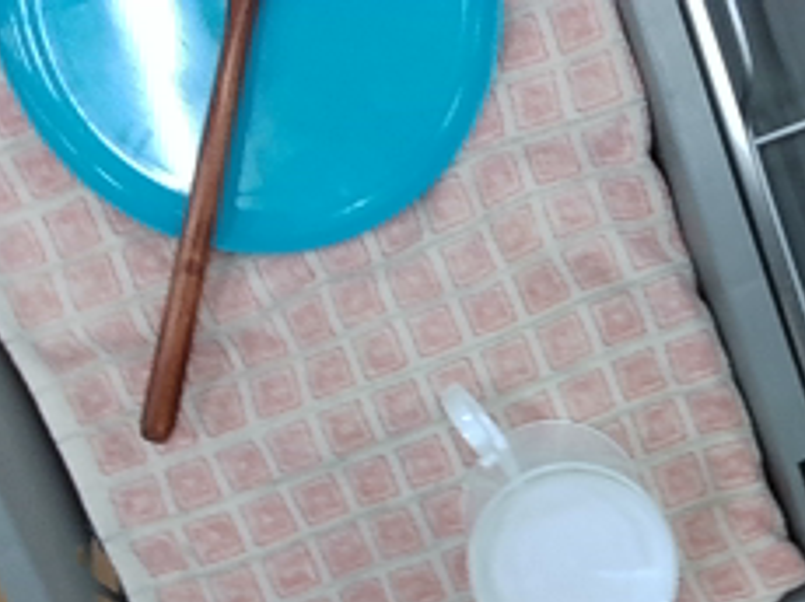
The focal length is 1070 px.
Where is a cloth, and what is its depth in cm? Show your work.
Pixel: (285, 540)
Edges: (51, 428), (673, 214)
Size in pixels = sqrt((673 - 51)**2 + (428 - 214)**2) = 658 px
True size ~ 24.9 cm
Depth = focal length * true size / size in pixels = 1070 * 24.9 / 658 = 40.5 cm
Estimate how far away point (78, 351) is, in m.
0.402
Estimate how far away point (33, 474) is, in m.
0.408
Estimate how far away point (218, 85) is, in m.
0.371
